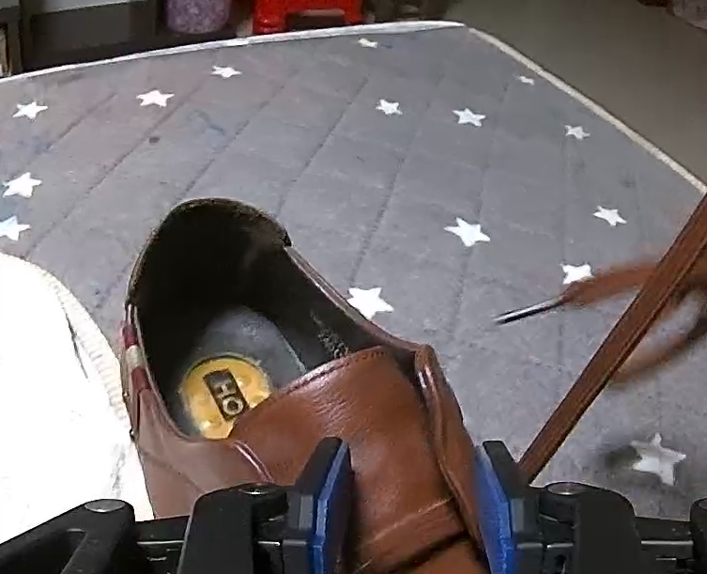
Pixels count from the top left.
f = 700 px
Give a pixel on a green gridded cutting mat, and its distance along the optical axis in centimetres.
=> green gridded cutting mat not visible
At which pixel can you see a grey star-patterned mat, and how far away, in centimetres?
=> column 322, row 145, 43.1 cm
